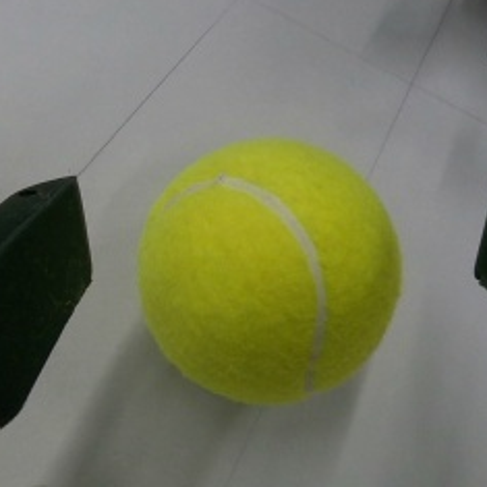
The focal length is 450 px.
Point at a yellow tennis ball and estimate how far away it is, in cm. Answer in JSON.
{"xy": [272, 270], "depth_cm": 8.6}
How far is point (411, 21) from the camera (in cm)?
23.4
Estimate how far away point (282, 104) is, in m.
0.19
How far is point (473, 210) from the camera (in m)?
0.18
